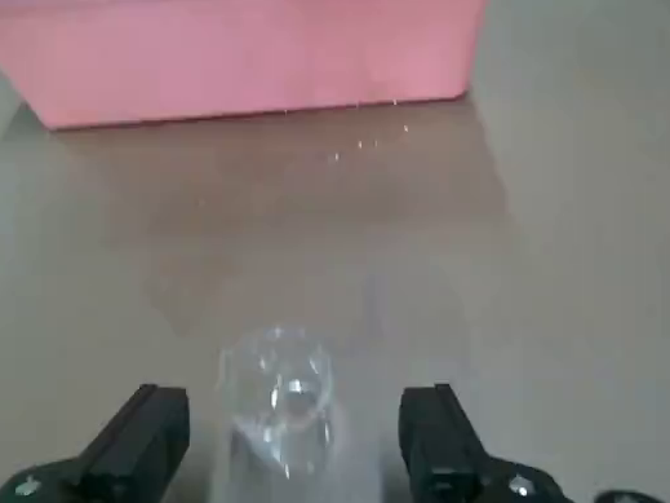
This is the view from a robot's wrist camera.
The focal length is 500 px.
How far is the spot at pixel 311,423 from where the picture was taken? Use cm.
The estimated depth of the spot at pixel 311,423 from the camera is 21 cm.

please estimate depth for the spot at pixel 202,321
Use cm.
The spot at pixel 202,321 lies at roughly 24 cm from the camera.

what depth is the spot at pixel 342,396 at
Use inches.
From where the picture was taken, the spot at pixel 342,396 is about 8 in away.

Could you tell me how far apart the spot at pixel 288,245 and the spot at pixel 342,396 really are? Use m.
The spot at pixel 288,245 and the spot at pixel 342,396 sit about 0.09 m from each other.

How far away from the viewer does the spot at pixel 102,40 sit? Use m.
The depth of the spot at pixel 102,40 is 0.29 m.

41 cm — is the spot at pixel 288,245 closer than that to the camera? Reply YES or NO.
YES

